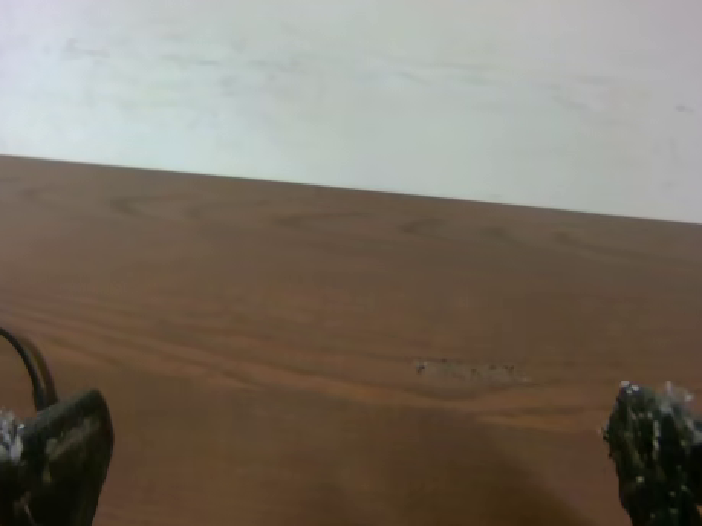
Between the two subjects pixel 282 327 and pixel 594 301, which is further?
pixel 594 301

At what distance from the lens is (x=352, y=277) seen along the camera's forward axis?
45.3cm

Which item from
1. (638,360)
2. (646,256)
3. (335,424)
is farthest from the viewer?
(646,256)

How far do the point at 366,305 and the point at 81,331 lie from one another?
222 mm

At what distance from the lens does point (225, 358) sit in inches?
14.03

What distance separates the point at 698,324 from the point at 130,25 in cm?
63.9

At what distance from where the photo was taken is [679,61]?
49.9 centimetres

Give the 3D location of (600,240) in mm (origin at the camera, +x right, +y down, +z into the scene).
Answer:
(269, -24, 534)

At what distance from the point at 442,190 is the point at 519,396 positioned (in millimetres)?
317

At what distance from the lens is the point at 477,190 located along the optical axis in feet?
1.94

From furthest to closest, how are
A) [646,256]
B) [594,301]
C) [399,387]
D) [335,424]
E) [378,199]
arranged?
[378,199], [646,256], [594,301], [399,387], [335,424]

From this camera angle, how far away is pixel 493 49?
1.680 feet

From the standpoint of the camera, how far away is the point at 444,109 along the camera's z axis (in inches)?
21.59

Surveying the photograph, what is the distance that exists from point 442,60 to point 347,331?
31.5 centimetres

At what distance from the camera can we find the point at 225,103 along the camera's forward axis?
58.0cm

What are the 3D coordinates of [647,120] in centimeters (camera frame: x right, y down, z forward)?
(31.9, -15.4, 52.9)

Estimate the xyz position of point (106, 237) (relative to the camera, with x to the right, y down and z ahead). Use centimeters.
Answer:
(-24.5, -2.5, 49.4)

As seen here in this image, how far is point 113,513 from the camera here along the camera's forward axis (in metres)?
0.26

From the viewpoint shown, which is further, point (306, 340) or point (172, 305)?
point (172, 305)

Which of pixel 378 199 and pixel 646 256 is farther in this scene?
pixel 378 199

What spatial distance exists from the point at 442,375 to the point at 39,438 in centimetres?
30.0

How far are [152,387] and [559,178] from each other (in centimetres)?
48.0

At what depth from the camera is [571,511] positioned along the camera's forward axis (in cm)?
26.6
